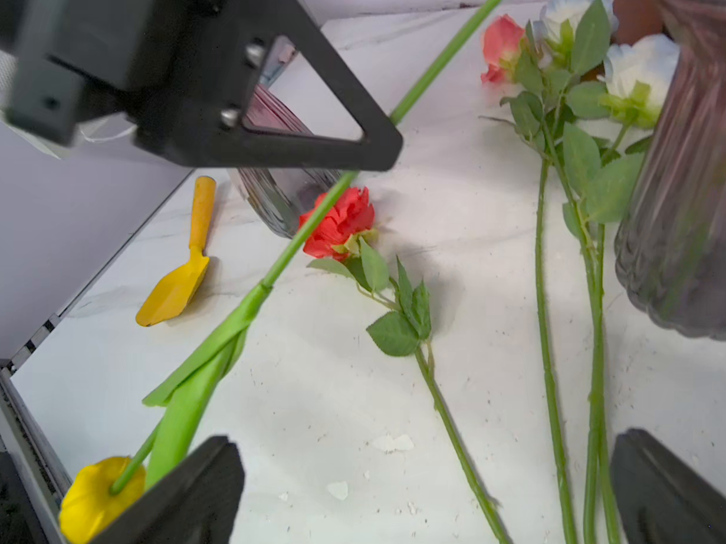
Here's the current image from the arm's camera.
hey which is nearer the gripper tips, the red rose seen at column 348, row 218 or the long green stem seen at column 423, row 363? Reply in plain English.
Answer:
The long green stem, it's closer.
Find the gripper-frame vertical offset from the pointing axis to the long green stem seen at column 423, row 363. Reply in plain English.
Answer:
Shift 14.0 cm down.
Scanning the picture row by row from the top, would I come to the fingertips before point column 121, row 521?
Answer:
Yes.
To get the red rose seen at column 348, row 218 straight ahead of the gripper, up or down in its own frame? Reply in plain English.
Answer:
Go down.
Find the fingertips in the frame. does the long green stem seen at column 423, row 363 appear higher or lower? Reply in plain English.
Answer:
The long green stem seen at column 423, row 363 is higher in the frame.
